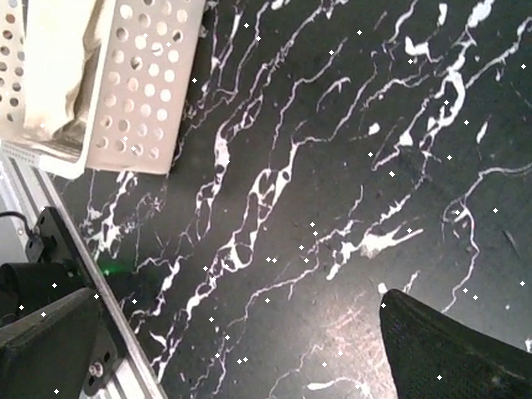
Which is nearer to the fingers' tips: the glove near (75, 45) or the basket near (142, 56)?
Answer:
The basket.
